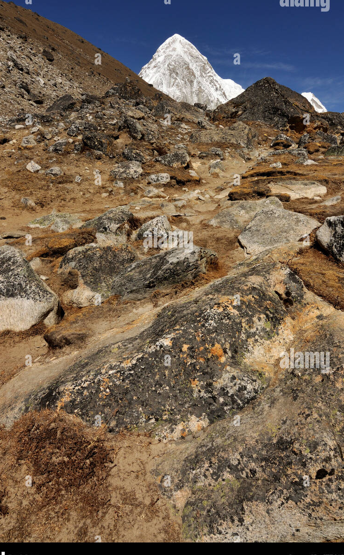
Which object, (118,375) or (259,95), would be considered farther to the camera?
(259,95)

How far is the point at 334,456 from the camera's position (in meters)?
3.47

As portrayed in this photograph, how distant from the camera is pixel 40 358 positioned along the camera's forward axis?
274 inches

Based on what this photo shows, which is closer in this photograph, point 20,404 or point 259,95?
point 20,404

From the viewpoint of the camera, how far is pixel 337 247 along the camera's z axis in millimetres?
7333

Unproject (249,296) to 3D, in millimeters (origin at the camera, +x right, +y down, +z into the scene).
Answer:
(1500, 363, 5425)

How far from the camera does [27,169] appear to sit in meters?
20.5

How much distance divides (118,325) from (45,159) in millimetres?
19584

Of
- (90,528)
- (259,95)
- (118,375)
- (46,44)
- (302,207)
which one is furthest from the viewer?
(46,44)

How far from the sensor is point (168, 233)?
1202 centimetres

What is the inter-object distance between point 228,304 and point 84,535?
3.73 metres

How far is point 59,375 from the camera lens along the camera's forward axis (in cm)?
553

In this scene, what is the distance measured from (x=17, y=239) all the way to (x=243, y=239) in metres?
10.9

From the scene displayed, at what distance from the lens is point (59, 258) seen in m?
11.5

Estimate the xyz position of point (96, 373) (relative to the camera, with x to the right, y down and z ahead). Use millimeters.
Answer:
(-1308, 1656, 4911)

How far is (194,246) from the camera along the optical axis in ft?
29.4

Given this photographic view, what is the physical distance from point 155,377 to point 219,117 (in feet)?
155

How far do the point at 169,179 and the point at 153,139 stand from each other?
8178 mm

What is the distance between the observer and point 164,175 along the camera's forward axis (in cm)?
2115

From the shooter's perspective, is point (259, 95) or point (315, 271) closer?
point (315, 271)

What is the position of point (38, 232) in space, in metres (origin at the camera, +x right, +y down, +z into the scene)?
(-7.19, -2.44, 14.80)

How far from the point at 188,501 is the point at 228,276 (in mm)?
4527

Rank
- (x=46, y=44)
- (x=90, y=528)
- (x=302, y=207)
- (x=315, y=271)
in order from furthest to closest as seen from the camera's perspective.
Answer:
(x=46, y=44), (x=302, y=207), (x=315, y=271), (x=90, y=528)
